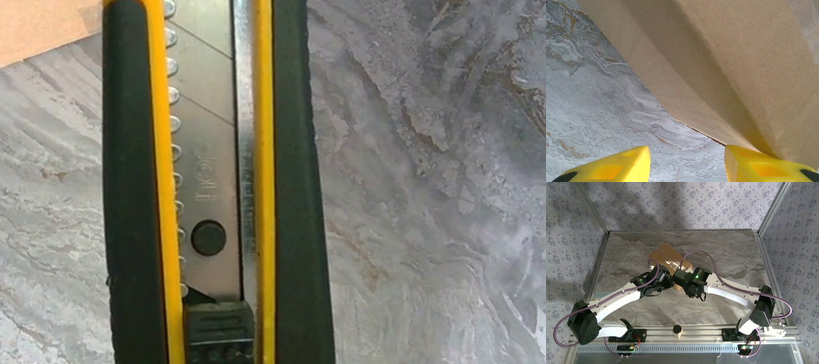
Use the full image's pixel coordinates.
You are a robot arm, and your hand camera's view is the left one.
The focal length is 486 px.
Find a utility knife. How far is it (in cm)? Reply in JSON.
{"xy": [206, 235], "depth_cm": 7.8}
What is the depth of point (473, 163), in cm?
27.8
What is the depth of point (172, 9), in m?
0.074
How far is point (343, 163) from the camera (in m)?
0.261
